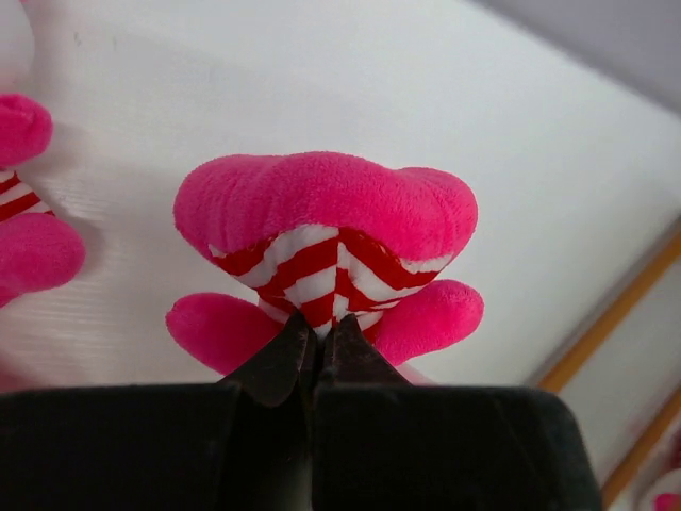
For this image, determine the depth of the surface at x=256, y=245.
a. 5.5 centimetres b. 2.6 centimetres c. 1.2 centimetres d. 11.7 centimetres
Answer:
d. 11.7 centimetres
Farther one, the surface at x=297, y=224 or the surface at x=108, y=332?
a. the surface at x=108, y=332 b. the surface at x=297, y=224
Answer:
a. the surface at x=108, y=332
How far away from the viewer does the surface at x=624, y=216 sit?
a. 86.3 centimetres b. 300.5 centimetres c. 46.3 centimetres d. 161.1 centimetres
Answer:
c. 46.3 centimetres
